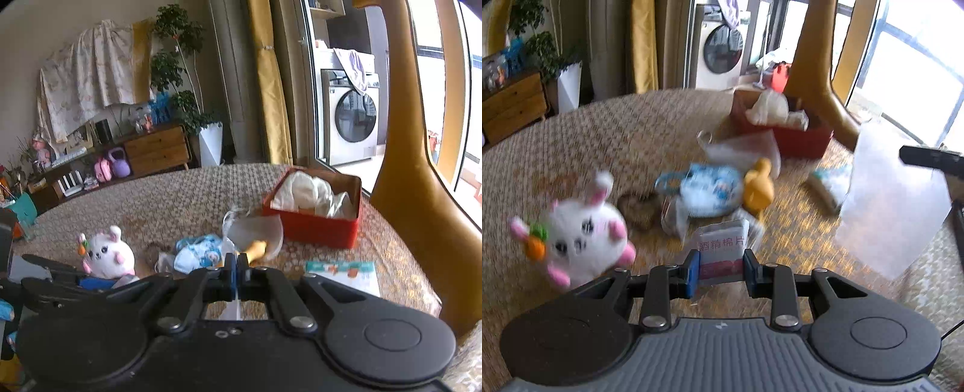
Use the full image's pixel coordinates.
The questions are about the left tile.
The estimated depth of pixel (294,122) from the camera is 1.558 m.
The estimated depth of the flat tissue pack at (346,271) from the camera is 0.298 m.
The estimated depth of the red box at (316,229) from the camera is 0.370 m.
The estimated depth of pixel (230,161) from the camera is 2.065 m.
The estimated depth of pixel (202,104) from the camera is 1.768 m.
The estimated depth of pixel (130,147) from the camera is 1.634 m.
